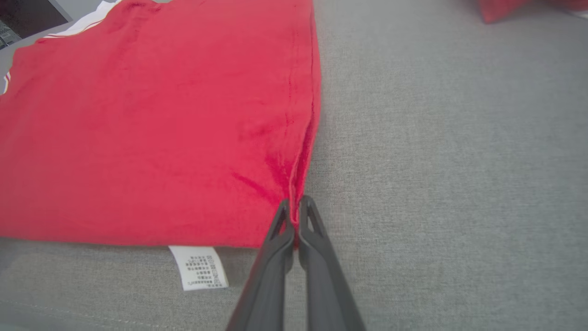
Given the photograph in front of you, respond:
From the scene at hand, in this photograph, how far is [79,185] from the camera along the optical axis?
0.172m

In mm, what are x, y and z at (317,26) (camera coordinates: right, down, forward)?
(22, -148, 210)

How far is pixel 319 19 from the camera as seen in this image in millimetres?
215

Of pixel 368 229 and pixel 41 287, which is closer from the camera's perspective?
pixel 368 229

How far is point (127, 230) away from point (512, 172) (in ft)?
0.809

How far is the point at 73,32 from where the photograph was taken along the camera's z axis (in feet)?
0.943

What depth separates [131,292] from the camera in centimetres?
14.6

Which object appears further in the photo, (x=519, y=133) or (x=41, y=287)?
(x=41, y=287)

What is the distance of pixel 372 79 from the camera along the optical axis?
17.1cm

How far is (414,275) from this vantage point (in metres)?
0.120

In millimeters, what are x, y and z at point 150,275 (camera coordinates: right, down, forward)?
(-94, 59, 147)

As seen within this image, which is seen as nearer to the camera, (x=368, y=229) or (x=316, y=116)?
(x=368, y=229)

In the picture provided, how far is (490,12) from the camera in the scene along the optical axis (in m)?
0.177

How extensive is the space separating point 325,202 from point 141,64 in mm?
232

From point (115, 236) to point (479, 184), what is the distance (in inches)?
9.26

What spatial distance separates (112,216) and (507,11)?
0.342 m

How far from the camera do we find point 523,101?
147mm
